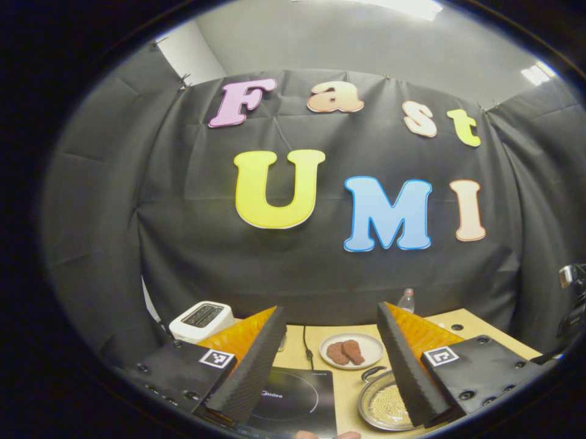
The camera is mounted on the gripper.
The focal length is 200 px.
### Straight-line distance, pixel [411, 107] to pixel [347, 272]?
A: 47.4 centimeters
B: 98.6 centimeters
B

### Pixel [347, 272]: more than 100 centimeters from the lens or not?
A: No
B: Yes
A

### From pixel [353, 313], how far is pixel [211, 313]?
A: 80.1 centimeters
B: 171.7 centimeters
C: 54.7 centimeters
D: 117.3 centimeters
C

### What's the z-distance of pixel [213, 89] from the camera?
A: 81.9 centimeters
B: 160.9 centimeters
A

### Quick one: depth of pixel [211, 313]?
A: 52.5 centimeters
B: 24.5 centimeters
A

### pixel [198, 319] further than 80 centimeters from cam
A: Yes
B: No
B

